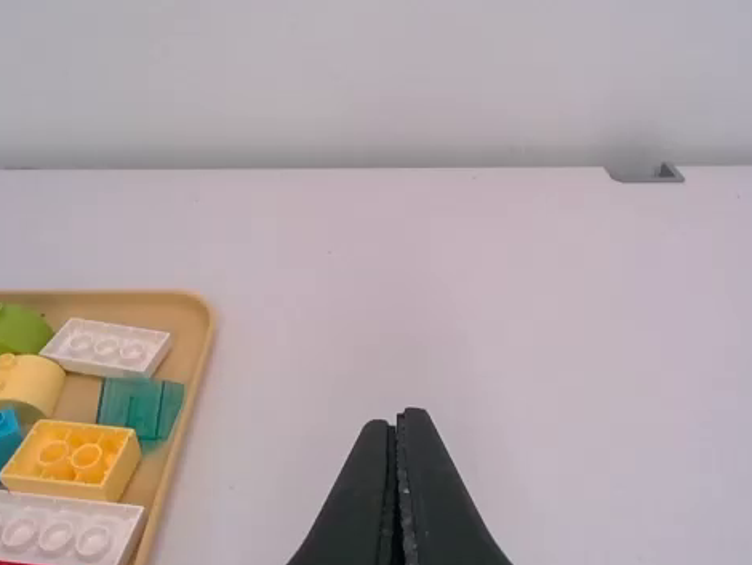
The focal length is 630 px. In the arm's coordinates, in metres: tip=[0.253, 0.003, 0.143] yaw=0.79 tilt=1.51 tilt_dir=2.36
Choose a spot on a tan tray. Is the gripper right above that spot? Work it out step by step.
Tan tray: at (197, 317)
Spot straight below the gripper: below the image
Offset right in the image ≈ -0.123 m
Offset up in the image ≈ 0.246 m
Image right, in the arm's axes = (cos(yaw), sin(yaw)) = (cos(0.79), sin(0.79)) = (0.704, 0.710)
Image up, in the arm's axes = (-sin(yaw), cos(yaw)) = (-0.710, 0.704)
Move = offset right × image right + offset up × image up = -0.123 × (0.704, 0.710) + 0.246 × (-0.710, 0.704) = (-0.261, 0.086) m
New position = tip + move = (0.253, 0.003) + (-0.261, 0.086) = (-0.008, 0.089) m
Distance to move = √((-0.261)² + 0.086²) = 0.275 m
Lined up (within 0.02 m)? 0.275 ≥ 0.02, so no
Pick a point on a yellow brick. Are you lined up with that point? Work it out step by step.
Yellow brick: at (72, 455)
Spot straight below the gripper: below the image
Offset right in the image ≈ -0.144 m
Offset up in the image ≈ 0.126 m
Image right, in the arm's axes = (cos(yaw), sin(yaw)) = (cos(0.79), sin(0.79)) = (0.704, 0.710)
Image up, in the arm's axes = (-sin(yaw), cos(yaw)) = (-0.710, 0.704)
Move = offset right × image right + offset up × image up = -0.144 × (0.704, 0.710) + 0.126 × (-0.710, 0.704) = (-0.191, -0.014) m
New position = tip + move = (0.253, 0.003) + (-0.191, -0.014) = (0.062, -0.011) m
Distance to move = √((-0.191)² + (-0.014)²) = 0.192 m
Lined up (within 0.02 m)? 0.192 ≥ 0.02, so no
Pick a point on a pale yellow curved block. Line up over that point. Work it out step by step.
Pale yellow curved block: at (5, 386)
Spot straight below the gripper: below the image
Offset right in the image ≈ -0.197 m
Offset up in the image ≈ 0.168 m
Image right, in the arm's axes = (cos(yaw), sin(yaw)) = (cos(0.79), sin(0.79)) = (0.704, 0.710)
Image up, in the arm's axes = (-sin(yaw), cos(yaw)) = (-0.710, 0.704)
Move = offset right × image right + offset up × image up = -0.197 × (0.704, 0.710) + 0.168 × (-0.710, 0.704) = (-0.258, -0.022) m
New position = tip + move = (0.253, 0.003) + (-0.258, -0.022) = (-0.005, -0.019) m
Distance to move = √((-0.258)² + (-0.022)²) = 0.259 m
Lined up before moving (within 0.02 m)? 0.259 ≥ 0.02, so no
